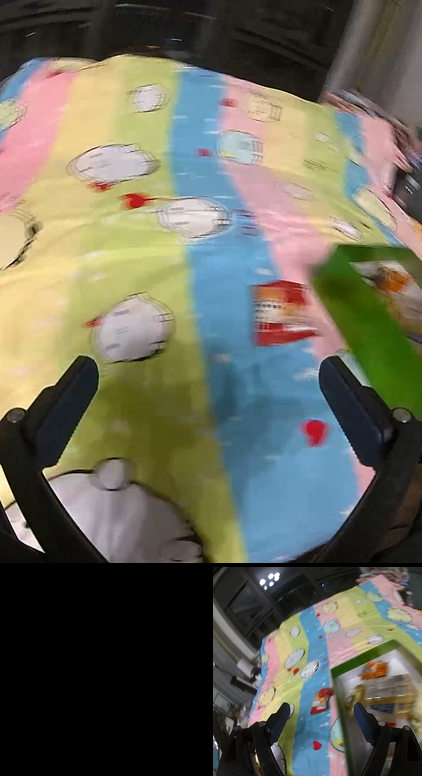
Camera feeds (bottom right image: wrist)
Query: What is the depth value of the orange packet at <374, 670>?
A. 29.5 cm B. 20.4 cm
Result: B.
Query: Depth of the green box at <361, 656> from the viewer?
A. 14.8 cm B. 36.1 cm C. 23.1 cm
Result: C.
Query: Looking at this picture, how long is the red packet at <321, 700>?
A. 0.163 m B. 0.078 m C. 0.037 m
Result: B.
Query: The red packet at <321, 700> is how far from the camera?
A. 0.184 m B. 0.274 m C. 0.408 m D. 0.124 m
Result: B.
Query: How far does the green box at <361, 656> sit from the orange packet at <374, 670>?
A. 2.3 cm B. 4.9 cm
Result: B.
